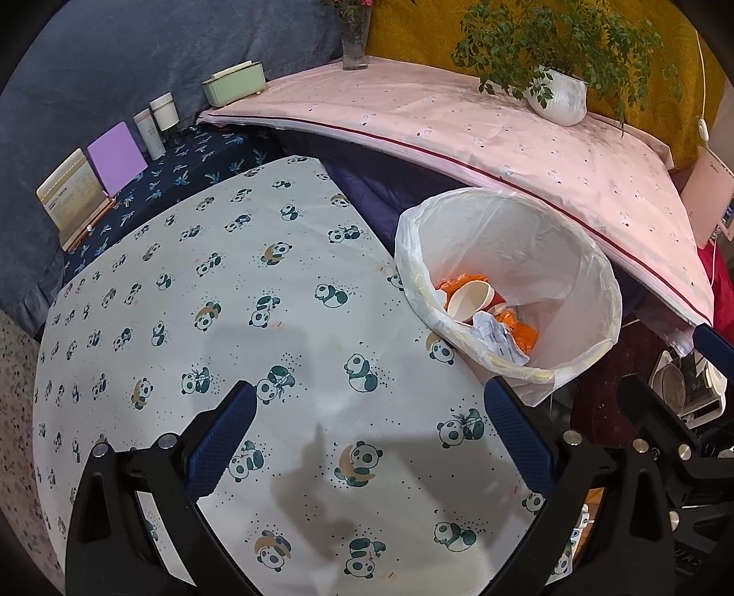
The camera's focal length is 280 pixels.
- the panda-print tablecloth located at x=193, y=294 to the spot at x=449, y=98 dist (cm): 64.3
- the panda-print tablecloth located at x=193, y=294 depth from viewpoint (cm): 27.7
- farther from lens, the spot at x=449, y=98 or the spot at x=552, y=385: spot at x=449, y=98
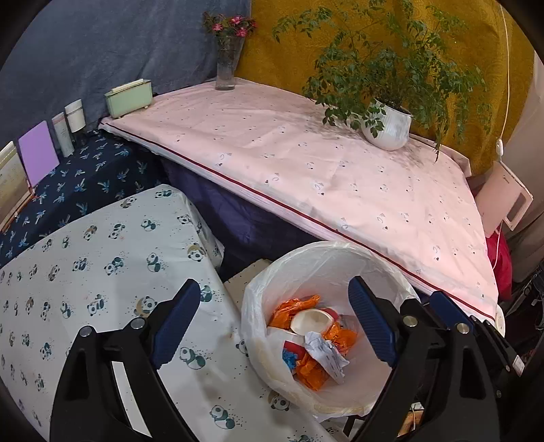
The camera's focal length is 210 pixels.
- the flower vase located at x=225, y=65 to the red-and-white paper cup located at x=315, y=321 dist (cm): 105.0
- the red-and-white paper cup located at x=315, y=321 depth from viewpoint (cm): 35.0
- farther from lens, the flower vase located at x=225, y=65 or the crumpled white paper located at x=327, y=355: flower vase
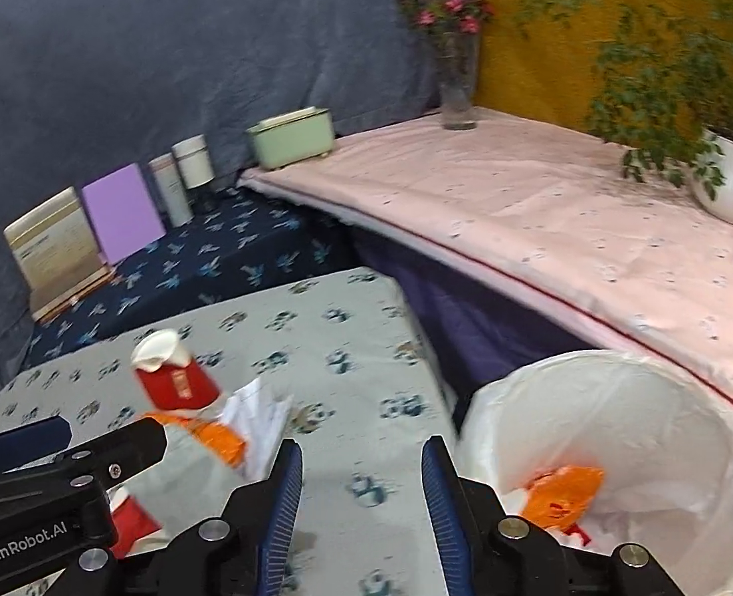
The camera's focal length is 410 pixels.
- the spot at x=411, y=289 to the white-lined trash bin located at x=624, y=474 dist (cm): 57.4
- the white-lined trash bin located at x=624, y=474 depth from viewpoint (cm): 35.3
- farther from lens, the orange wrapper located at x=561, y=491 or the spot at x=268, y=209: spot at x=268, y=209
